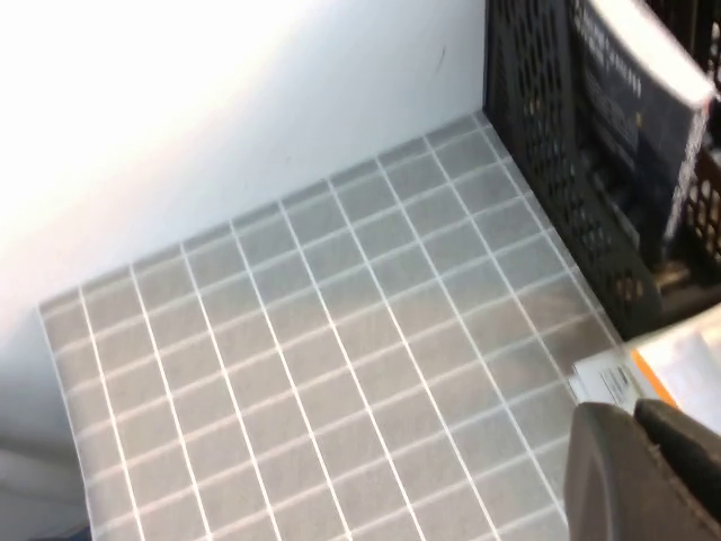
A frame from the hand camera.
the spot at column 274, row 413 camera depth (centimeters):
56.8
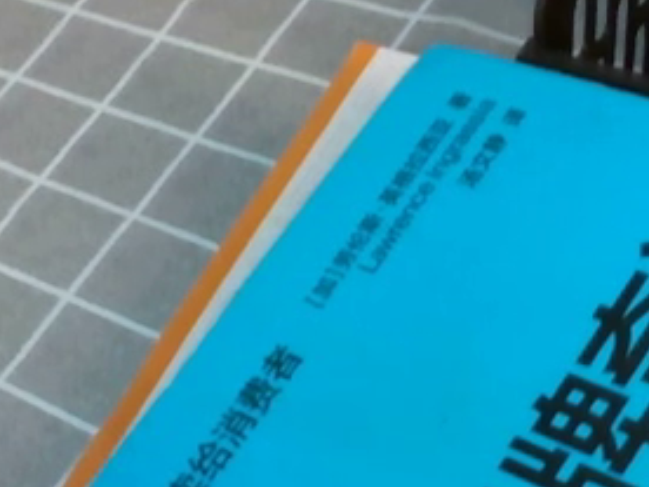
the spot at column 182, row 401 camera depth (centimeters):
28.5
